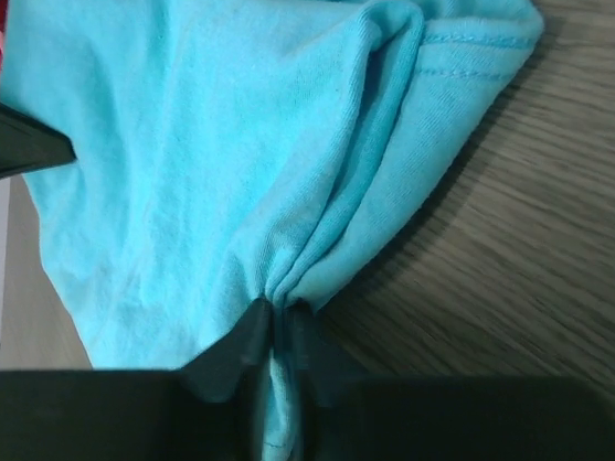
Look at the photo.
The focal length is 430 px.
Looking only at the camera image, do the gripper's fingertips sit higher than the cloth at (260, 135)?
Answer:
no
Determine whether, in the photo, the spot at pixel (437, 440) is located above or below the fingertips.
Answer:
below
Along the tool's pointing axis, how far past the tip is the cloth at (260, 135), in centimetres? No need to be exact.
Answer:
4
